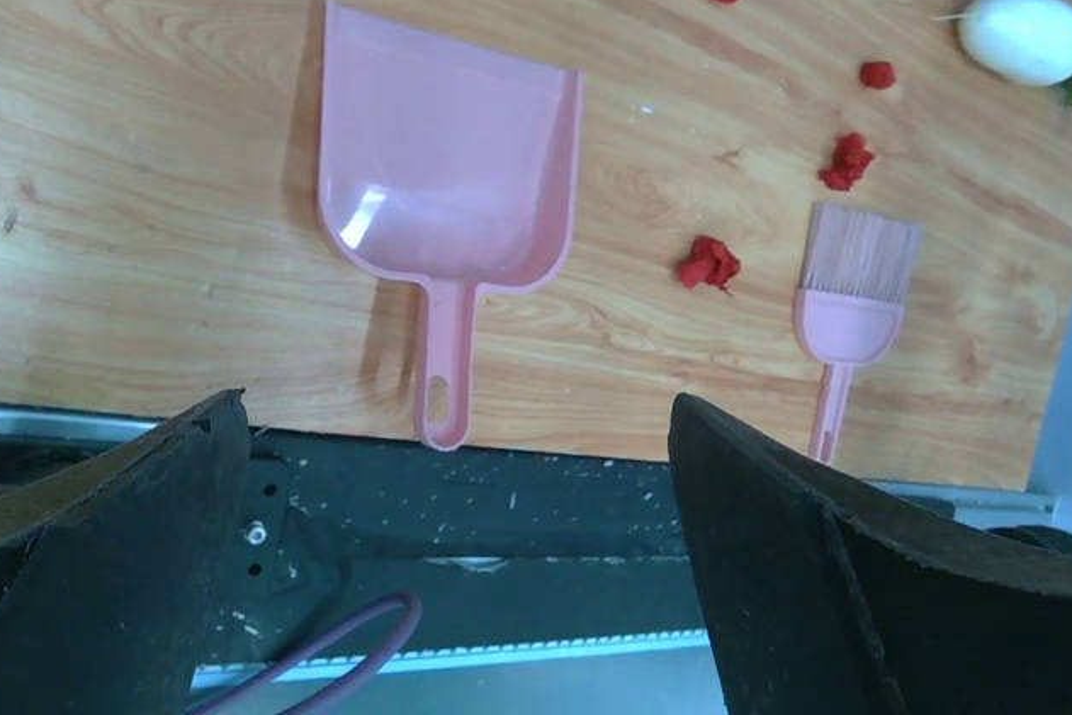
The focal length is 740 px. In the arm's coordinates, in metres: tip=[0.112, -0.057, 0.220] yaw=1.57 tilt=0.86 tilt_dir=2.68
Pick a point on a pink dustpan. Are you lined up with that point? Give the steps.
Pink dustpan: at (447, 116)
Where the gripper would land if lowered vertically: (241, 287)
Gap right in the picture ~ 0.105 m
Gap up in the picture ~ 0.084 m
Picture right, in the arm's axes = (cos(yaw), sin(yaw)) = (cos(1.57), sin(1.57)) = (0.001, 1.000)
Picture up, in the arm's axes = (-sin(yaw), cos(yaw)) = (-1.000, 0.001)
Move = gap right * picture right + gap up * picture up = 0.105 * (0.001, 1.000) + 0.084 * (-1.000, 0.001) = (-0.084, 0.105) m
Target = tip + move = (0.112, -0.057) + (-0.084, 0.105) = (0.028, 0.048) m
Distance to move = sqrt((-0.084)**2 + 0.105**2) = 0.134 m
Lined up (within 0.02 m)? 0.134 >= 0.02, so no
